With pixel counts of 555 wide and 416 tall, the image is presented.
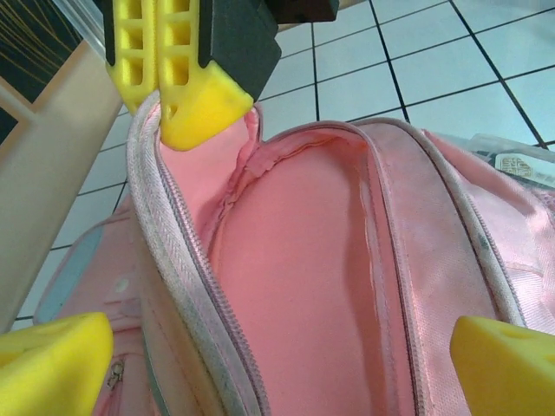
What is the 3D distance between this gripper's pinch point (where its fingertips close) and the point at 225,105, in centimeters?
9.1

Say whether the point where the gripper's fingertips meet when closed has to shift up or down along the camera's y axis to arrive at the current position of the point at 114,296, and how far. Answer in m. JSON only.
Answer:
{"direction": "down", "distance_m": 0.035}

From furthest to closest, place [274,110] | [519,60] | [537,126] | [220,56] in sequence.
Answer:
[274,110], [519,60], [537,126], [220,56]

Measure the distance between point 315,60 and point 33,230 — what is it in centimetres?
49.0

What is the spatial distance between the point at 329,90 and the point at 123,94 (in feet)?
1.207

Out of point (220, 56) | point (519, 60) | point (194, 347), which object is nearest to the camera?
point (194, 347)

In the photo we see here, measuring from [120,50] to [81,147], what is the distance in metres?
0.555

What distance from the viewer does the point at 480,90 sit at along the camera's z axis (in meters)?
0.364

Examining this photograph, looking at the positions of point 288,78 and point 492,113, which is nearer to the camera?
point 492,113

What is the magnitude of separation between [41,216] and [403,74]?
21.74 inches

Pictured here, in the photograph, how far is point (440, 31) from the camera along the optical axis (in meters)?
0.449

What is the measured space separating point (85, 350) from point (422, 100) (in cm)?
40.5

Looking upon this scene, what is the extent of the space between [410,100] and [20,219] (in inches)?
21.56

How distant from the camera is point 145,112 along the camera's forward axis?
0.122 meters

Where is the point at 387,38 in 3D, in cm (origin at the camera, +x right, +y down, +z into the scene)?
(15.8, -24.4, 48.4)

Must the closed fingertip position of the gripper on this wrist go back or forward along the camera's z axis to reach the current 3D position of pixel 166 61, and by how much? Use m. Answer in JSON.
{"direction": "forward", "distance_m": 0.035}

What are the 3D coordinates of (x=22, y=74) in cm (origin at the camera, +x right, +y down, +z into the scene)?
(-40.1, -21.5, 53.6)

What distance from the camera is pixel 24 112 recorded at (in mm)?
527

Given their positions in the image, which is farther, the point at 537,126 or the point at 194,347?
the point at 537,126

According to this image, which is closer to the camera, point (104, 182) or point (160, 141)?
point (160, 141)

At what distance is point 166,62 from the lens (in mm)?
129

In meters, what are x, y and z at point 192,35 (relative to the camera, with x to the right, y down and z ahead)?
(-0.030, -0.062, 0.122)

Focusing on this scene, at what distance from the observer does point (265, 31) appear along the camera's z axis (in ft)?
0.481

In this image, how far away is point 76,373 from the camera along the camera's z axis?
0.257ft

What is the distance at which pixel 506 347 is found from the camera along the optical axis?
75mm

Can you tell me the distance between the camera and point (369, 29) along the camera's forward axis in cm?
51.6

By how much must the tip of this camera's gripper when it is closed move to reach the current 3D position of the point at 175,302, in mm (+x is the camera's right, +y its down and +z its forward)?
(-31, -7, 8)
